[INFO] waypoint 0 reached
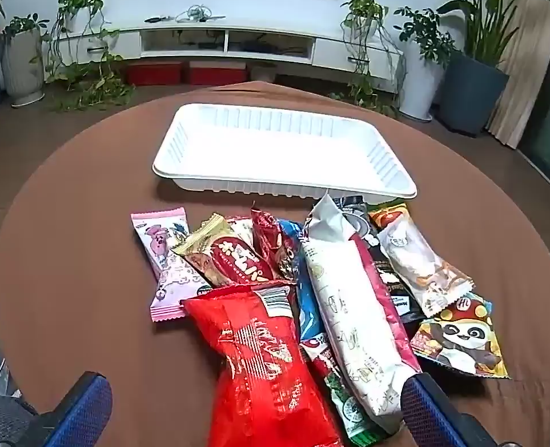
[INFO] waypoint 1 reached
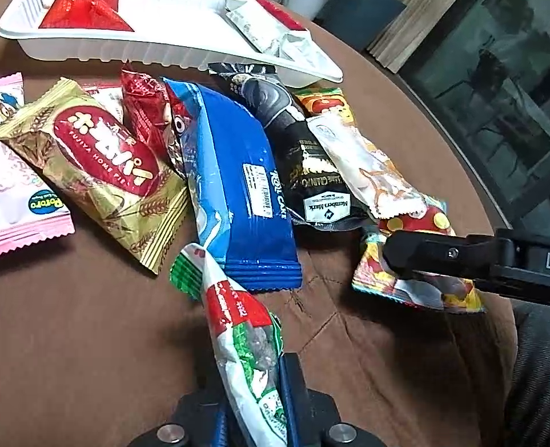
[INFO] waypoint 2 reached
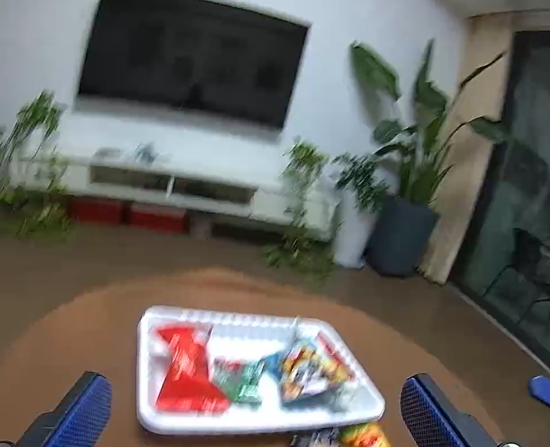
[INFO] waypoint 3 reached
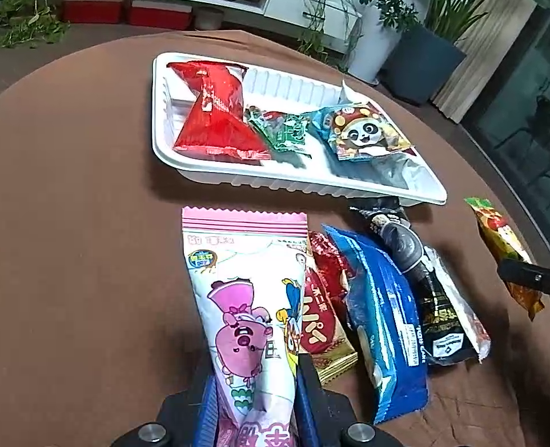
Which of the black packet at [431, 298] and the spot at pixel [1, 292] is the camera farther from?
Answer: The black packet at [431, 298]
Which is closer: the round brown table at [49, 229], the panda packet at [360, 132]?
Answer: The round brown table
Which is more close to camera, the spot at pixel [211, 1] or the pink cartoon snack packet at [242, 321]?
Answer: The pink cartoon snack packet at [242, 321]
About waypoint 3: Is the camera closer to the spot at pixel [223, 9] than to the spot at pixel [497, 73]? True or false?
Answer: True
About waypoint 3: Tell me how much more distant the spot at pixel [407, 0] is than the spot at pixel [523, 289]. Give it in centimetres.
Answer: ~160.2 cm
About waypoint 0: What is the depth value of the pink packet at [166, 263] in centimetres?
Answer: ~25.0 cm
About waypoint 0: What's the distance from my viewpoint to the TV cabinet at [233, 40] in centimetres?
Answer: ~180.6 cm
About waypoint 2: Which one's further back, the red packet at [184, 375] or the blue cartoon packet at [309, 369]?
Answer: The blue cartoon packet
